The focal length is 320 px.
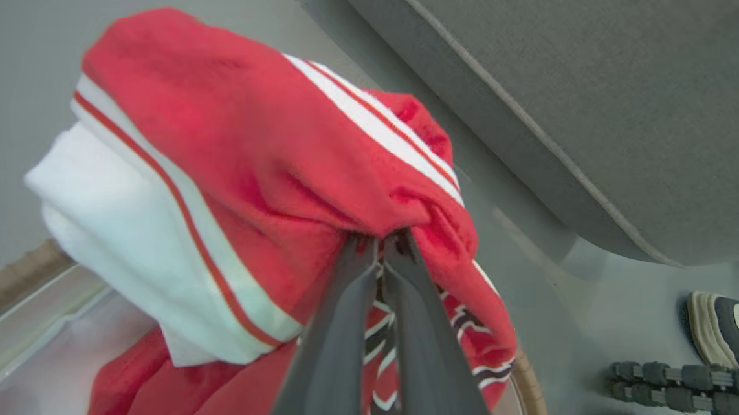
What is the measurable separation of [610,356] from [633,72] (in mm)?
365

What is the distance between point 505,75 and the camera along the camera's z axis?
27.1 centimetres

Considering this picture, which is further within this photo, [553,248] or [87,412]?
[553,248]

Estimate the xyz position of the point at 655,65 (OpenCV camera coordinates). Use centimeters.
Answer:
(19.5, -9.7, 20.3)

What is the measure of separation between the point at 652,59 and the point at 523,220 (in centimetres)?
23.9

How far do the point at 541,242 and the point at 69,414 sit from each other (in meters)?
0.463

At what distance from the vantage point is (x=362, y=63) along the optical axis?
0.392m

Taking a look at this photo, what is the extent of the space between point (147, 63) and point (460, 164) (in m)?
0.356

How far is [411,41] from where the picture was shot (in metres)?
0.315

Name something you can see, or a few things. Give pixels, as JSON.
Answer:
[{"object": "shoe", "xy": [726, 326]}]

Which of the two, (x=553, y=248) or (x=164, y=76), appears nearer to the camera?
(x=164, y=76)

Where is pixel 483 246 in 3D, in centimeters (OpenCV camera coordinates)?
(13.6, 4.6, 37.6)

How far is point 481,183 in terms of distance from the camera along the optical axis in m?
0.404

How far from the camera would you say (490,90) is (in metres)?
0.288

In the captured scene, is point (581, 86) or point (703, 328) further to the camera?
point (703, 328)

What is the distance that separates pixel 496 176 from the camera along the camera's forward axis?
1.361 ft

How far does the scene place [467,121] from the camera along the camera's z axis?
346mm

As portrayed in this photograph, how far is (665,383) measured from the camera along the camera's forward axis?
281 millimetres
